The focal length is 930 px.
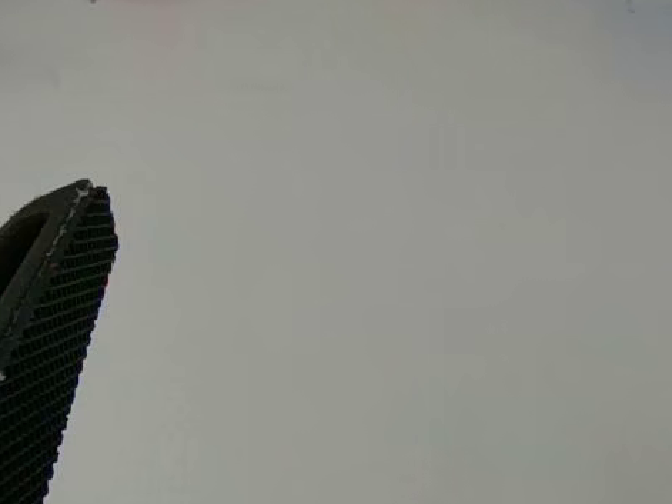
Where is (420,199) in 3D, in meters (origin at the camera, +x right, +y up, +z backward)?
(0.033, 0.021, -0.362)

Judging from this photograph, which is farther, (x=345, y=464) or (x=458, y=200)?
(x=458, y=200)

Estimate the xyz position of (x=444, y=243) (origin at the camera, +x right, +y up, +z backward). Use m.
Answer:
(0.040, 0.003, -0.340)

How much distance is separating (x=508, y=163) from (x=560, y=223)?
43mm

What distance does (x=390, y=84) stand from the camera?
434mm

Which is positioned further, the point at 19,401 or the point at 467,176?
the point at 467,176

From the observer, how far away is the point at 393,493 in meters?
0.257

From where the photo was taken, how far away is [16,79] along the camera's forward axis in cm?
46.8

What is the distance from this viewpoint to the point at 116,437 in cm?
28.2

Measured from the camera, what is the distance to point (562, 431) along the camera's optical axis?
0.881ft

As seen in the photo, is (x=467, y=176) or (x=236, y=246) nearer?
(x=236, y=246)

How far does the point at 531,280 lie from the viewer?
321 millimetres

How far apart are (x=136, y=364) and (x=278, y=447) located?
6.1 centimetres

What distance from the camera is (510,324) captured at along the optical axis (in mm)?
304

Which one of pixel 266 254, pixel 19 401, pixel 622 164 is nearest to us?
pixel 19 401

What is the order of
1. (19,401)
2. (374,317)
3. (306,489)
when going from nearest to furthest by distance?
(19,401) → (306,489) → (374,317)

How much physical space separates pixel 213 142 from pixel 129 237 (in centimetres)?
6.8

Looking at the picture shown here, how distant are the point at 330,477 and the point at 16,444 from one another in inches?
6.94

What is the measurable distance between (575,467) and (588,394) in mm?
28

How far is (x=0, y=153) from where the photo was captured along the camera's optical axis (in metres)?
0.413

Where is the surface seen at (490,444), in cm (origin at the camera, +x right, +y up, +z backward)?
(4.5, -5.6, -26.7)

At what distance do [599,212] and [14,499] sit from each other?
0.287 metres

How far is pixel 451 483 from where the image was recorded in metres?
0.258
